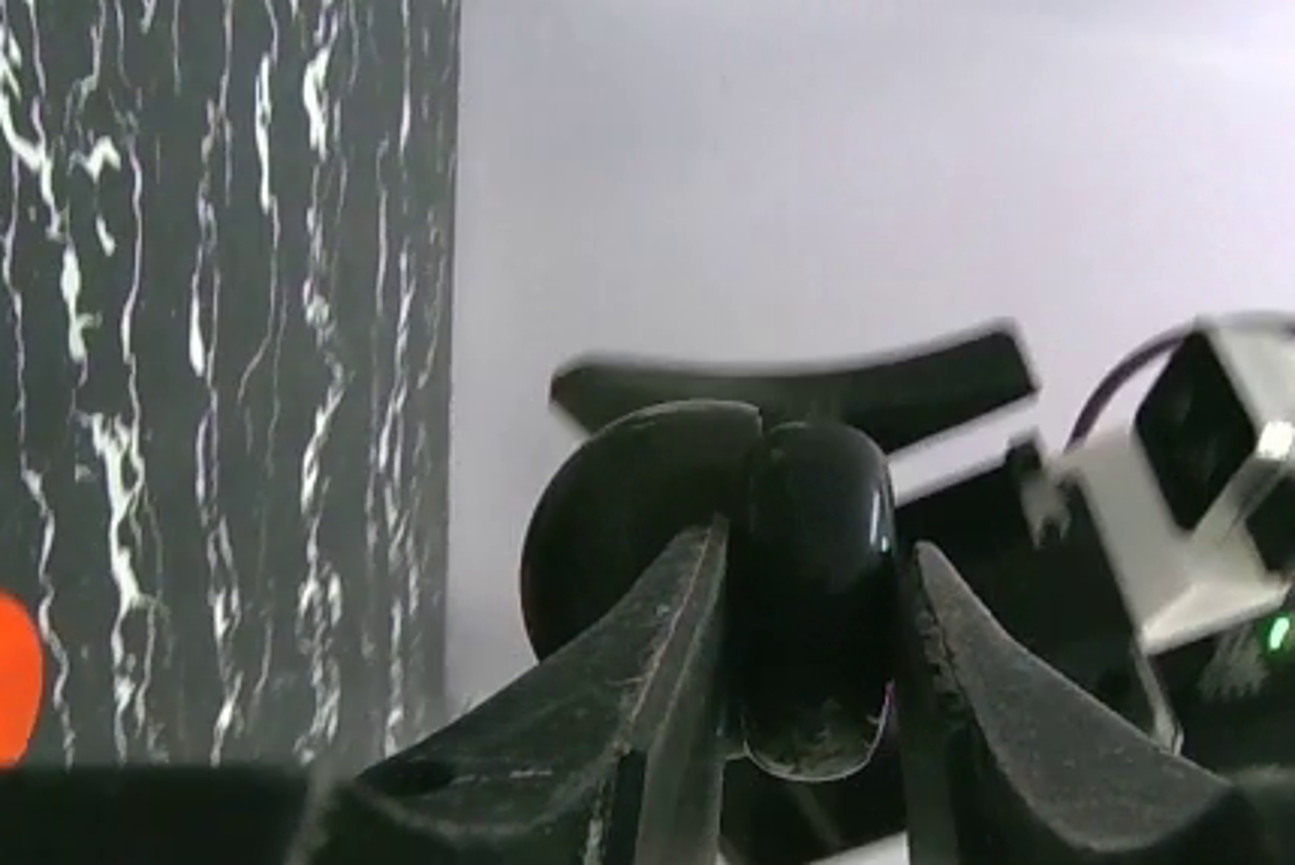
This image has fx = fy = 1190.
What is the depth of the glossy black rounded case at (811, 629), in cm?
14.3
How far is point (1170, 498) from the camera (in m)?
0.29
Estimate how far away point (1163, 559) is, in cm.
28.9
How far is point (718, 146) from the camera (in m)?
0.75
